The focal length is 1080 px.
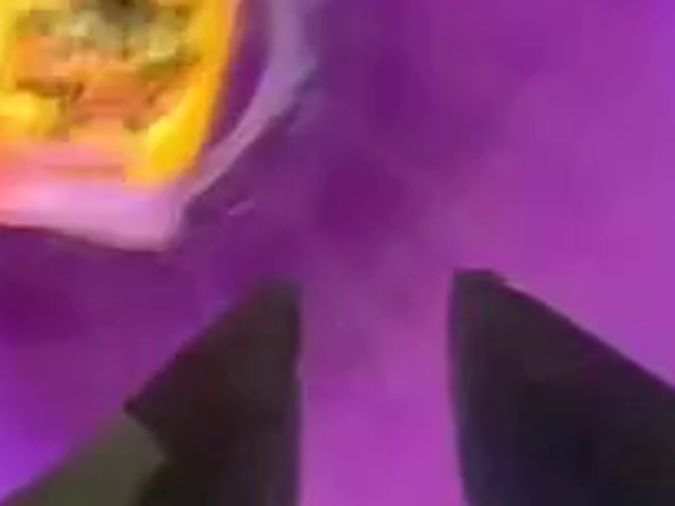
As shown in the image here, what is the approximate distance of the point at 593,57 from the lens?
0.533 ft

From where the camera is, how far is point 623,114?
0.533 ft

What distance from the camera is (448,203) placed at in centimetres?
19.6

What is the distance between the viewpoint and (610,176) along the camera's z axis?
16.9cm

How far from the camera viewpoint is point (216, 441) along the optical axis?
0.070 metres

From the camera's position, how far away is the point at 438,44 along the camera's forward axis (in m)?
0.187

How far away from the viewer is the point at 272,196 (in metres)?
0.216

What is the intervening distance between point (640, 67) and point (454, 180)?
1.83 inches

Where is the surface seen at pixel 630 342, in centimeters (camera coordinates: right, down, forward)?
(4.6, 1.4, 17.2)

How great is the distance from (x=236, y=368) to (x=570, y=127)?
0.104 m

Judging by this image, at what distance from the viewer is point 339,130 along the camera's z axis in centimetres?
20.8

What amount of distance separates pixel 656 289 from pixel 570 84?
0.034m

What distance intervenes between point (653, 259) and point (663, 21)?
3.8 cm

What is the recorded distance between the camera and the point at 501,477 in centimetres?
8.9

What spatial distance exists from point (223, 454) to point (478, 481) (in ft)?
0.109

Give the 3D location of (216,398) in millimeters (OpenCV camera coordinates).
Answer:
(-9, 10, 76)

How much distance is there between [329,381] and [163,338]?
0.109ft

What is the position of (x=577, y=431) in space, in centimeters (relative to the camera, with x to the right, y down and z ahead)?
(1.6, 1.2, 7.4)
